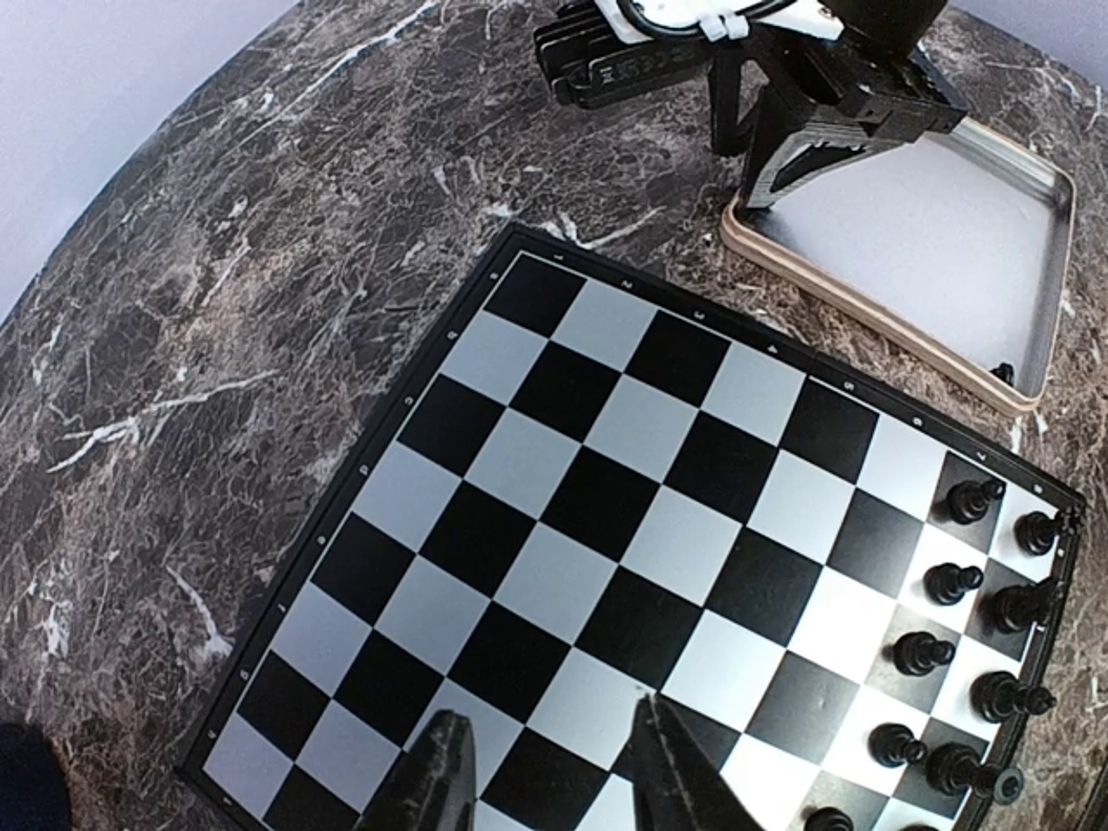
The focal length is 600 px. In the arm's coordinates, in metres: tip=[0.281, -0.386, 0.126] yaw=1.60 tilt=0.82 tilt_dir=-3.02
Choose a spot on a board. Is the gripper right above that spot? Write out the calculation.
Board: at (617, 494)
Spot straight below the gripper: (583, 695)
Offset right in the picture ≈ 0.014 m
Offset up in the picture ≈ 0.069 m
Picture right, in the arm's axes = (cos(yaw), sin(yaw)) = (cos(1.60), sin(1.60)) = (-0.029, 1.000)
Picture up, in the arm's axes = (-sin(yaw), cos(yaw)) = (-1.000, -0.029)
Move = offset right · picture right + offset up · picture up = 0.014 · (-0.029, 1.000) + 0.069 · (-1.000, -0.029) = (-0.069, 0.012) m
Target = tip + move = (0.281, -0.386) + (-0.069, 0.012) = (0.212, -0.374) m
Length of the move = √((-0.069)² + 0.012²) = 0.070 m
Lined up (within 0.02 m)? 0.070 ≥ 0.02, so no
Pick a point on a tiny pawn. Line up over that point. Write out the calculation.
Tiny pawn: at (972, 497)
Spot straight below the gripper: (583, 695)
Offset right in the picture ≈ 0.146 m
Offset up in the picture ≈ 0.053 m
Picture right, in the arm's axes = (cos(yaw), sin(yaw)) = (cos(1.60), sin(1.60)) = (-0.029, 1.000)
Picture up, in the arm's axes = (-sin(yaw), cos(yaw)) = (-1.000, -0.029)
Move = offset right · picture right + offset up · picture up = 0.146 · (-0.029, 1.000) + 0.053 · (-1.000, -0.029) = (-0.057, 0.144) m
Target = tip + move = (0.281, -0.386) + (-0.057, 0.144) = (0.224, -0.242) m
Length of the move = √((-0.057)² + 0.144²) = 0.155 m
Lined up before the move (within 0.02 m)? 0.155 ≥ 0.02, so no
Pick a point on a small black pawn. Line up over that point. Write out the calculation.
Small black pawn: at (947, 580)
Spot straight below the gripper: (583, 695)
Offset right in the picture ≈ 0.130 m
Offset up in the picture ≈ 0.025 m
Picture right, in the arm's axes = (cos(yaw), sin(yaw)) = (cos(1.60), sin(1.60)) = (-0.029, 1.000)
Picture up, in the arm's axes = (-sin(yaw), cos(yaw)) = (-1.000, -0.029)
Move = offset right · picture right + offset up · picture up = 0.130 · (-0.029, 1.000) + 0.025 · (-1.000, -0.029) = (-0.029, 0.129) m
Target = tip + move = (0.281, -0.386) + (-0.029, 0.129) = (0.252, -0.257) m
Length of the move = √((-0.029)² + 0.129²) = 0.132 m
Lined up before the move (within 0.02 m)? 0.132 ≥ 0.02, so no
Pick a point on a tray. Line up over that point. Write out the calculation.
Tray: at (937, 241)
Spot straight below the gripper: (583, 695)
Offset right in the picture ≈ 0.186 m
Offset up in the picture ≈ 0.186 m
Picture right, in the arm's axes = (cos(yaw), sin(yaw)) = (cos(1.60), sin(1.60)) = (-0.029, 1.000)
Picture up, in the arm's axes = (-sin(yaw), cos(yaw)) = (-1.000, -0.029)
Move = offset right · picture right + offset up · picture up = 0.186 · (-0.029, 1.000) + 0.186 · (-1.000, -0.029) = (-0.191, 0.181) m
Target = tip + move = (0.281, -0.386) + (-0.191, 0.181) = (0.090, -0.205) m
Length of the move = √((-0.191)² + 0.181²) = 0.263 m
Lined up before the move (within 0.02 m)? 0.263 ≥ 0.02, so no
